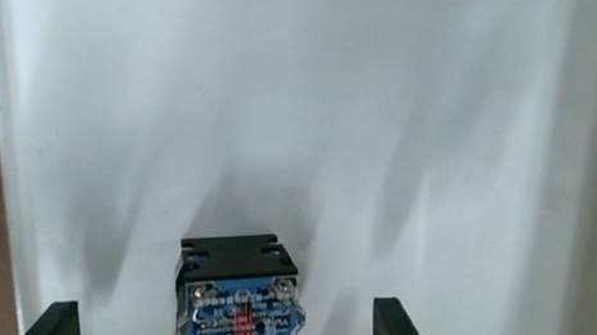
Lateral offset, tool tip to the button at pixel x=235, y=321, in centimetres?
right 0.4 centimeters
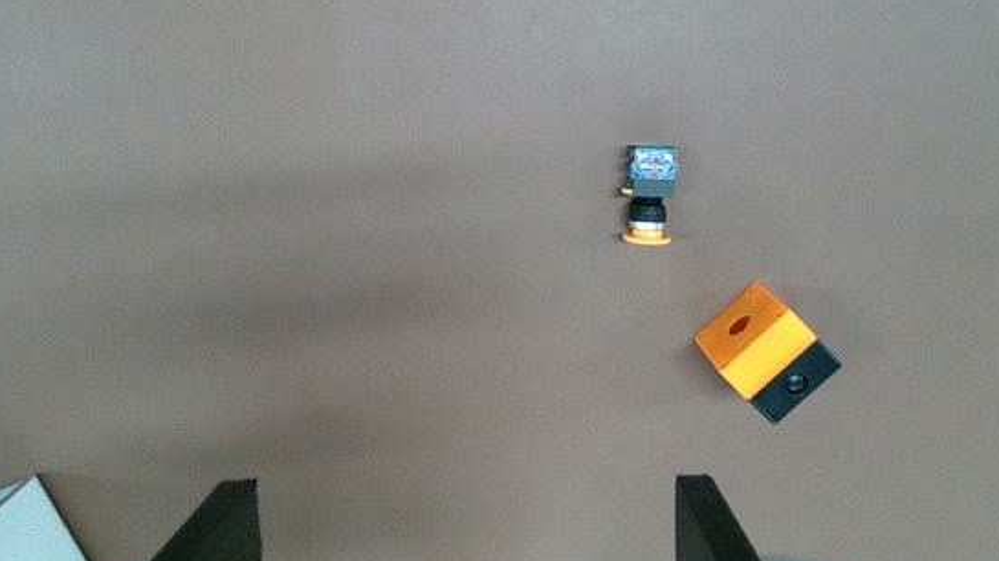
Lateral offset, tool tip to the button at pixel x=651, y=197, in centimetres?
right 12.3 centimeters
